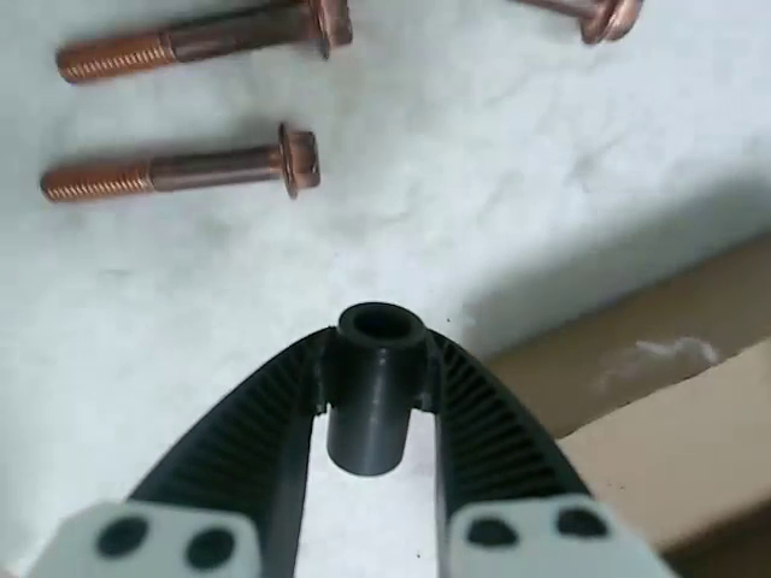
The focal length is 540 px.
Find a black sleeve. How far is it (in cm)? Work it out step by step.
Location: (375, 411)
Edge pixels: (372, 302), (390, 470)
Size in pixels = sqrt((390 - 372)^2 + (470 - 302)^2) = 169 px
Actual size ≈ 4.1 cm
Depth = focal length * actual size / size in pixels = 540 * 4.1 / 169 = 13.1 cm
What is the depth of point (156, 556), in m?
0.070
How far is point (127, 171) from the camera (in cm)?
14.7
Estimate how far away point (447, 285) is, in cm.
18.0
